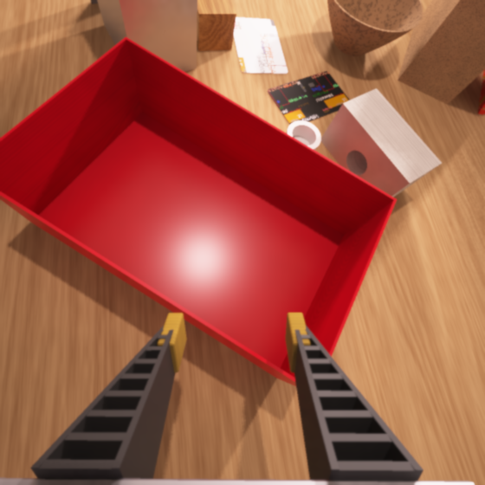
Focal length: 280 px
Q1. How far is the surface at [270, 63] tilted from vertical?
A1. 90 degrees.

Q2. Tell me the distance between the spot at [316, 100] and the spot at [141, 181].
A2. 21 cm.

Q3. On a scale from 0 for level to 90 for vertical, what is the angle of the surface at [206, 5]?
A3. 0 degrees.

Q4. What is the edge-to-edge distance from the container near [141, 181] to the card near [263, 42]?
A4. 11 cm.

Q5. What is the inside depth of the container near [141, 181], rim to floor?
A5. 7 cm.

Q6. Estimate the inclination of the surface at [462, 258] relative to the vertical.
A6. 90 degrees.

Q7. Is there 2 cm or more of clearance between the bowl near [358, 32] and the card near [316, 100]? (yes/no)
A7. Yes.

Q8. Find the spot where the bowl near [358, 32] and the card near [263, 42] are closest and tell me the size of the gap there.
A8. 6 cm.

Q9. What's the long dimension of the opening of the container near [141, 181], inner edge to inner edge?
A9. 22 cm.

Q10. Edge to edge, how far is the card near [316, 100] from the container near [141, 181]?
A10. 8 cm.

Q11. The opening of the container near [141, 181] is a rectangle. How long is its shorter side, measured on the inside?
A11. 14 cm.

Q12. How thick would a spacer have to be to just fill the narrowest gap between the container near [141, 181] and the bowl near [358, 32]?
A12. 19 cm.

